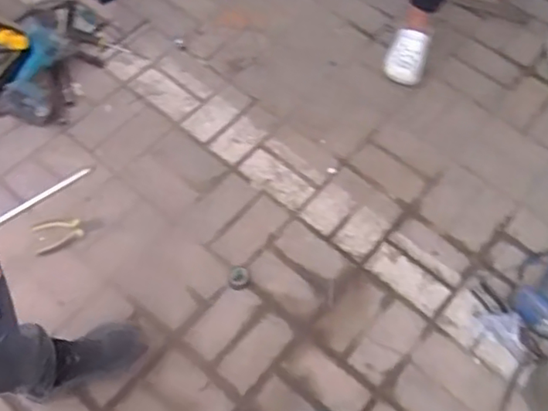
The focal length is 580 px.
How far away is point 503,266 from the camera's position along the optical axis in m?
1.317

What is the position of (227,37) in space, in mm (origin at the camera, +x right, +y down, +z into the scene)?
(-129, -469, 1619)

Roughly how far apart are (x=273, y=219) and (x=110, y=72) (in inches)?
24.18

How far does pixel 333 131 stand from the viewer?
147.7 cm

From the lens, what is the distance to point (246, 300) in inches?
49.86

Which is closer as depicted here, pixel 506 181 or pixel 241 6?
pixel 506 181

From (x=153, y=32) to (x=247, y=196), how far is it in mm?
586

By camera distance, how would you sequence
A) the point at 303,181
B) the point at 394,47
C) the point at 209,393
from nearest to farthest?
the point at 209,393, the point at 303,181, the point at 394,47

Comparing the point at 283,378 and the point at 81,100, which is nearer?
the point at 283,378

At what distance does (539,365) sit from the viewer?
1198 millimetres

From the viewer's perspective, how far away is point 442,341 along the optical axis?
122.9cm

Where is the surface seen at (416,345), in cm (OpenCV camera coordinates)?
(30.2, 29.8, 122.6)

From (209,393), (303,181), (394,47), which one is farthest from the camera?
(394,47)

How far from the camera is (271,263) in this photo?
1.310m

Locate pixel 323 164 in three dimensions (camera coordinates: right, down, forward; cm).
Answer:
(12.2, -10.0, 143.1)

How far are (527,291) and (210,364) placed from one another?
0.694m

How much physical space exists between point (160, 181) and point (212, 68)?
0.368 m

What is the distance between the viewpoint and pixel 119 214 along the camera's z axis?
1.361 metres

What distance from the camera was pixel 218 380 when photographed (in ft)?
3.920

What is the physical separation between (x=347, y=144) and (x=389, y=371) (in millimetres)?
566

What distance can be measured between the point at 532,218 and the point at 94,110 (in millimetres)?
1116

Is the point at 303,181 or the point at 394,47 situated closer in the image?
the point at 303,181

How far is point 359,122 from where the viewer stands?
149.0 cm
